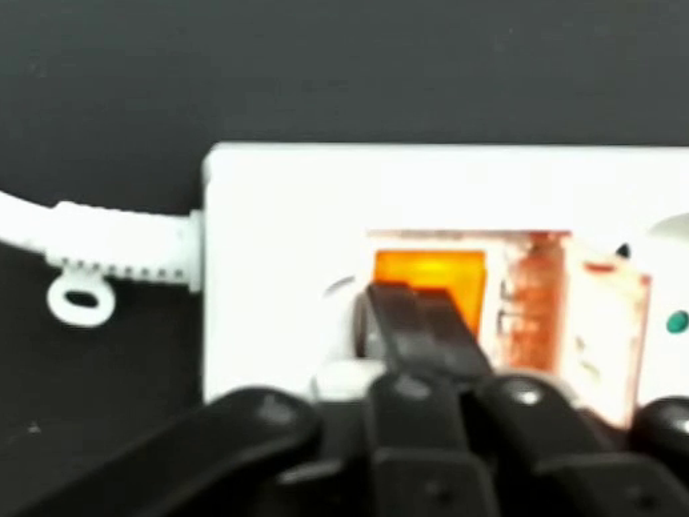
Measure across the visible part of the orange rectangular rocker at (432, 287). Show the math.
Physical size ≈ 2.1 cm
Edge pixels: (374, 281), (484, 293)
Apparent size = sqrt((484 - 374)^2 + (293 - 281)^2) = 111 px
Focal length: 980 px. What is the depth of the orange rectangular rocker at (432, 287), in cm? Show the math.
Depth = focal length * physical size / apparent size = 980 * 2.1 / 111 = 18.5 cm
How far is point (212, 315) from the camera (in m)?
0.179
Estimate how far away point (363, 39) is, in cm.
19.5
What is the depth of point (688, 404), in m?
0.123
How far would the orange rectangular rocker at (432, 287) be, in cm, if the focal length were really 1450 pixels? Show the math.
Depth = focal length * physical size / apparent size = 1450 * 2.1 / 111 = 27.4 cm
